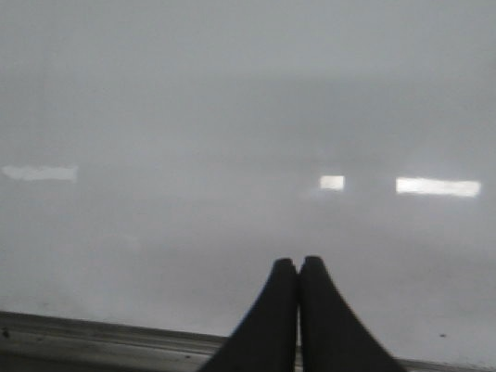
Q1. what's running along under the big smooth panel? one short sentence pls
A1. A metallic-looking rail runs along under the panel.

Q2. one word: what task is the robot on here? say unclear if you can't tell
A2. Unclear

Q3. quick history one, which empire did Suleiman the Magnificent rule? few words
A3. The Ottoman Empire

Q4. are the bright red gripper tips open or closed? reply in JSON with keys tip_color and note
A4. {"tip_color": "black", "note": "The tips aren't red; they're dark and nearly together, with just a thin gap."}

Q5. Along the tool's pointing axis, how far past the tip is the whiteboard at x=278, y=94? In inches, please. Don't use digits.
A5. five inches

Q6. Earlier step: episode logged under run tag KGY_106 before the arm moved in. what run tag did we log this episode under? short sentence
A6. The episode was logged under run tag KGY_106.

